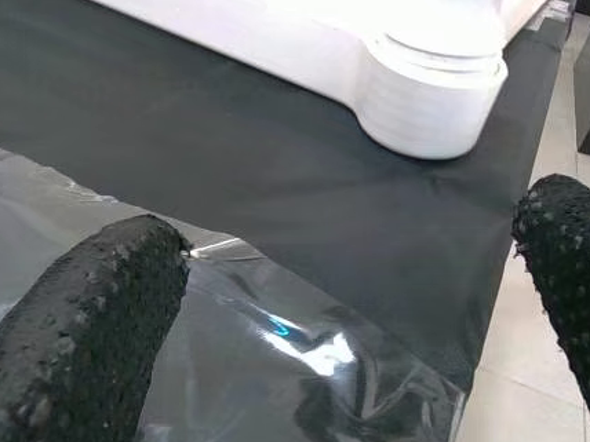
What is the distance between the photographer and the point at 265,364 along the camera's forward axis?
0.16 m

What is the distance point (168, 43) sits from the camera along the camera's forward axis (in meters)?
0.30

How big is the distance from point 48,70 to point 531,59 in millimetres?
293

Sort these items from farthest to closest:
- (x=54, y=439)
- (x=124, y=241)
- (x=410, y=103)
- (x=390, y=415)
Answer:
(x=410, y=103) > (x=390, y=415) > (x=124, y=241) > (x=54, y=439)

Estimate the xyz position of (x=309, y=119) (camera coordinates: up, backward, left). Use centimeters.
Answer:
(4.9, -26.7, -0.7)

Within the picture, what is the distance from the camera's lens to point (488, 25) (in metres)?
0.21

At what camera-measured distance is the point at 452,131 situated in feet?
0.77

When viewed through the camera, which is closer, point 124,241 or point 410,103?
point 124,241

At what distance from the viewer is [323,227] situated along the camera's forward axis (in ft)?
0.70

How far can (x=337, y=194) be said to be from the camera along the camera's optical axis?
23.0cm

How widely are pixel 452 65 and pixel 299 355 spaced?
4.95 inches

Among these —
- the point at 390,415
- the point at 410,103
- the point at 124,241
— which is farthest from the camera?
the point at 410,103

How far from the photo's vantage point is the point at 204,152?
23.6cm

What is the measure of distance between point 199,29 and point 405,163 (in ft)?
0.42

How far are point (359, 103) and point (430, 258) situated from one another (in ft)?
0.28

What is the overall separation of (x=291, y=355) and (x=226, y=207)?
0.07 meters

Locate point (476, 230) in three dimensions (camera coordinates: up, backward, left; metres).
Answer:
(-0.004, -0.223, -0.072)

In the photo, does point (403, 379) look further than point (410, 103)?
No

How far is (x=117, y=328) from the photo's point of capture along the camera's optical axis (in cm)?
7.7

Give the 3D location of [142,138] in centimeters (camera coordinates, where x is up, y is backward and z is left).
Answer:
(3.5, -23.7, 6.4)

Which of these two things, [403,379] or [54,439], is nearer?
[54,439]

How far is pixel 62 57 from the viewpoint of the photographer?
271mm

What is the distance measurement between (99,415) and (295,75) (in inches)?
8.85
